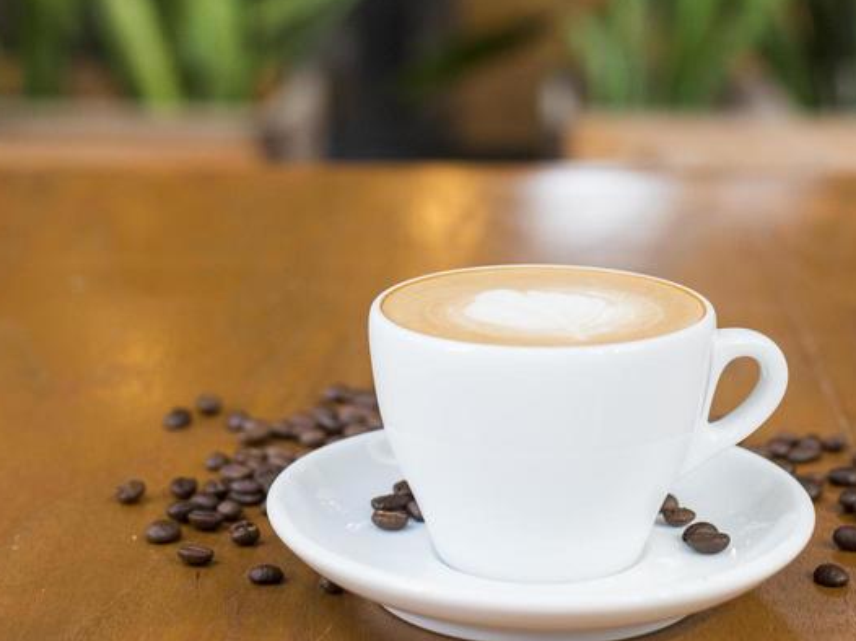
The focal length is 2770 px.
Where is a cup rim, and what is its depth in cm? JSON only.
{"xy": [529, 344], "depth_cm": 79.3}
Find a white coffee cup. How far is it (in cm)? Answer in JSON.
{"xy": [557, 435], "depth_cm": 79.0}
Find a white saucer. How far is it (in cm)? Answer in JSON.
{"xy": [536, 610], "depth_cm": 74.9}
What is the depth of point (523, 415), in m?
0.788
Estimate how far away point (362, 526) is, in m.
0.827
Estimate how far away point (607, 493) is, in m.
0.791
